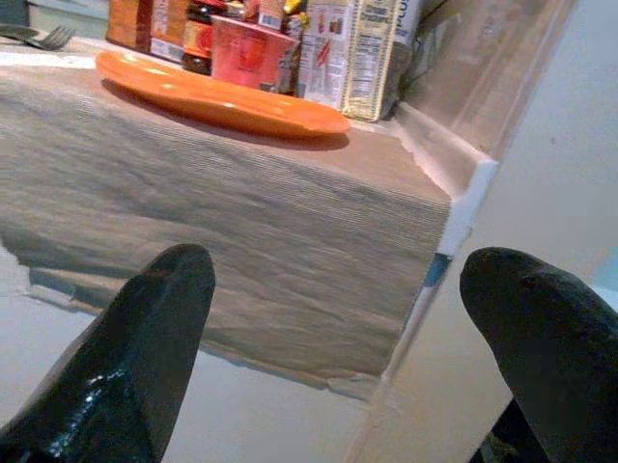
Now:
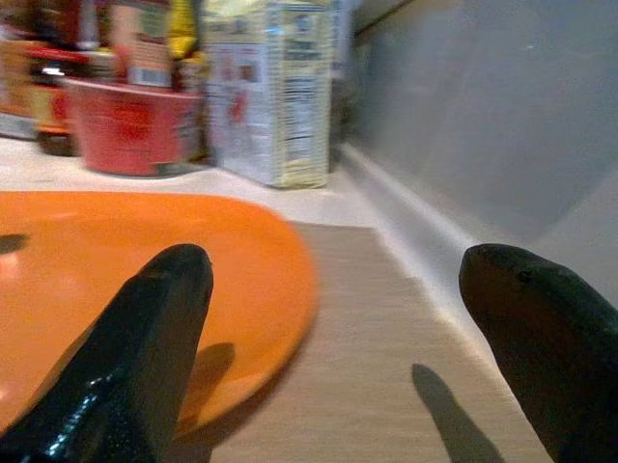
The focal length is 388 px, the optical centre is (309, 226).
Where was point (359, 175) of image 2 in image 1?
[406, 119]
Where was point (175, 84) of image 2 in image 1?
[282, 31]
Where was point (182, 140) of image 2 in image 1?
[281, 70]
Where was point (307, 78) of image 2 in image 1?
[376, 36]
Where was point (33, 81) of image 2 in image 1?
[188, 17]
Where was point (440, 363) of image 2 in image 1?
[406, 170]
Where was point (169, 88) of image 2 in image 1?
[279, 31]
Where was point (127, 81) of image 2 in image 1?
[253, 22]
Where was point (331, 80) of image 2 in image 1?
[393, 40]
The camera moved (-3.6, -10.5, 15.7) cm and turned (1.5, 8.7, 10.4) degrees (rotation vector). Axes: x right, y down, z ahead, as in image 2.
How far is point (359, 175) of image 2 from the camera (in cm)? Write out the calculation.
Match in image 1: (406, 119)
Lens distortion: small
Without the rotation = (406, 119) rotated by (-1.5, -8.7, -10.4) degrees = (326, 122)
Shift in y = 122 - 175 = -53 px
Pixels from centre = 122 - 226 = -104 px
Depth = (focal length * move down - pixels from centre * move ahead) / shift = (388 * (-10.5) - (-104) * 15.7) / (-53) = (-4074 - (-1632.8)) / (-53) = -2441.2 / (-53) = 46.1 cm
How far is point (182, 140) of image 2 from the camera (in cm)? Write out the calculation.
Match in image 1: (281, 70)
Lens distortion: small
Without the rotation = (281, 70) rotated by (-1.5, -8.7, -10.4) degrees = (194, 91)
Shift in y = 91 - 140 = -49 px
Pixels from centre = 91 - 226 = -135 px
Depth = (focal length * move down - pixels from centre * move ahead) / shift = (388 * (-10.5) - (-135) * 15.7) / (-49) = (-4074 - (-2119.5)) / (-49) = -1954.5 / (-49) = 39.9 cm
